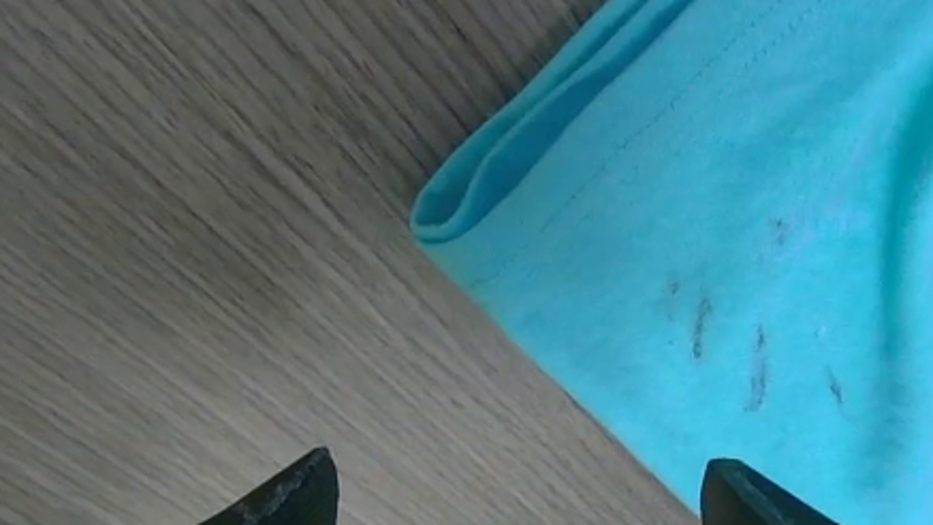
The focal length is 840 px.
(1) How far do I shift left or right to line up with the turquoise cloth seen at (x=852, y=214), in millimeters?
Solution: Looks like 74 mm to the right.
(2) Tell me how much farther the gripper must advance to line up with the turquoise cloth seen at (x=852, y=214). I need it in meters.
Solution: Estimated 0.066 m.
